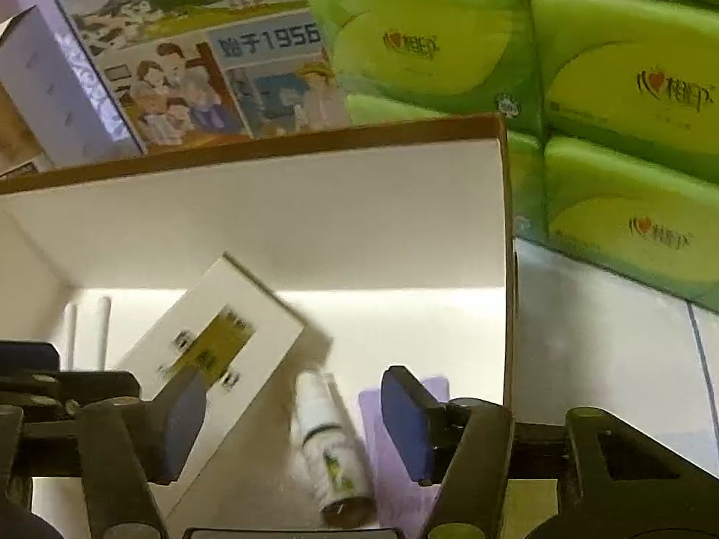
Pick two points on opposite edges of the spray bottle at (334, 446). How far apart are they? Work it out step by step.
Actual size ≈ 2.8 cm
Edges: (302, 459), (358, 438)
Size in the image = √((358 − 302)² + (459 − 438)²) = 60 px
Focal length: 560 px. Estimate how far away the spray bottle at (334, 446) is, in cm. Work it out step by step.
Depth = focal length × actual size / size in the image = 560 × 2.8 / 60 = 26.1 cm
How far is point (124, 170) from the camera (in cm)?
30.2
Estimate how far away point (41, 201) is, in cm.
34.3
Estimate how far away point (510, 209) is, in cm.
19.5
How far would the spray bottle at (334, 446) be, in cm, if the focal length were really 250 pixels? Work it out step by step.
Depth = focal length × actual size / size in the image = 250 × 2.8 / 60 = 11.7 cm
